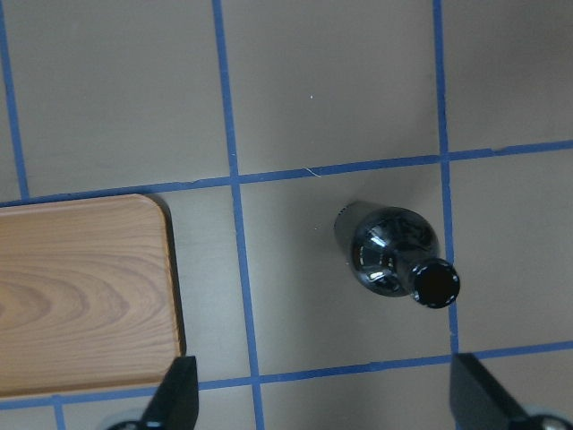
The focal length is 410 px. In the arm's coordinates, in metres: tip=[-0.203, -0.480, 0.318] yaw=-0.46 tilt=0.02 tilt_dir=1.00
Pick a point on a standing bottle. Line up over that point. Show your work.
Standing bottle: pixel (394, 252)
Going straight down, the gripper lands at: (299, 240)
Gap right in the image: about 0.065 m
Gap up in the image: about 0.017 m, ignoring height (the point only appears below the landing spot because of the viewpoint)
Image right, in the arm's axes = (cos(yaw), sin(yaw)) = (cos(-0.46), sin(-0.46)) = (0.896, -0.444)
Image up, in the arm's axes = (-sin(yaw), cos(yaw)) = (0.444, 0.896)
Move = gap right * image right + gap up * image up = 0.065 * (0.896, -0.444) + 0.017 * (0.444, 0.896) = (0.066, -0.014) m
New position = tip + move = (-0.203, -0.480) + (0.066, -0.014) = (-0.137, -0.494) m
Length of the move = sqrt(0.066^2 + (-0.014)^2) = 0.067 m
Lined up already (within 0.02 m)? 0.067 >= 0.02, so no
